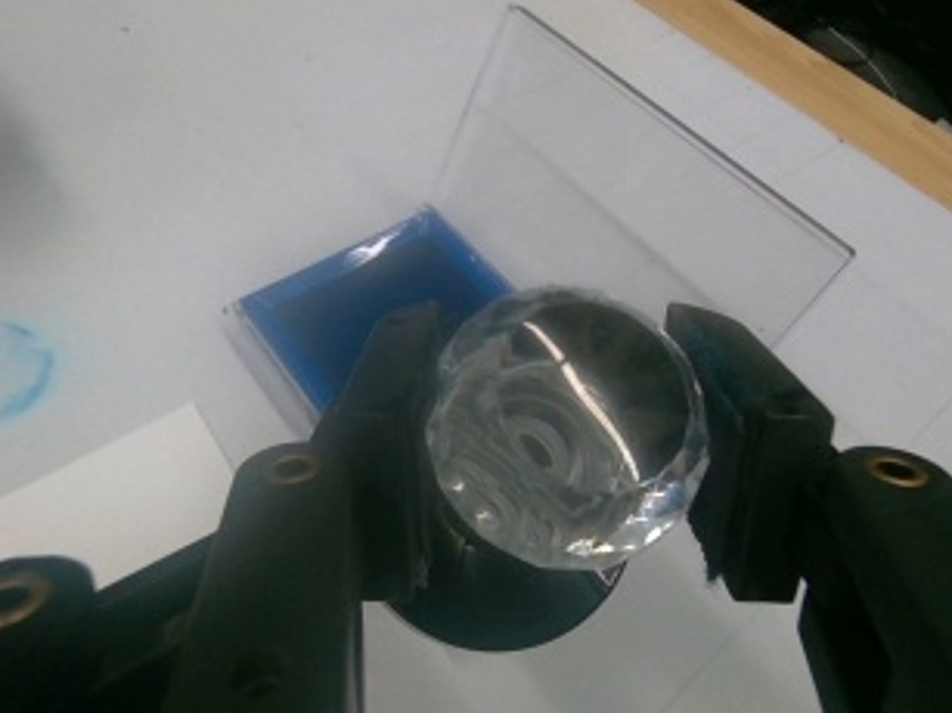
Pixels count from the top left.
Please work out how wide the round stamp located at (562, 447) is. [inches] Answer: 1.4in
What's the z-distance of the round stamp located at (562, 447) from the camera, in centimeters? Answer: 8.5cm
